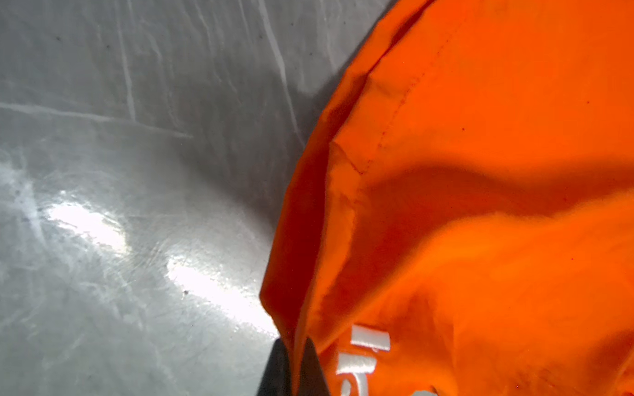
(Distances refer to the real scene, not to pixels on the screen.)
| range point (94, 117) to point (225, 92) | 4.6 cm. |
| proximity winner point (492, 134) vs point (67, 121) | Point (67, 121). |
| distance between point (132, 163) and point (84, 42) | 4.0 cm. |
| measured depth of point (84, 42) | 9.3 cm. |
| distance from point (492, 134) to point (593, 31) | 7.6 cm. |
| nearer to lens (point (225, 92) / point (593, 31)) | Point (225, 92). |
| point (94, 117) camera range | 10.1 cm. |
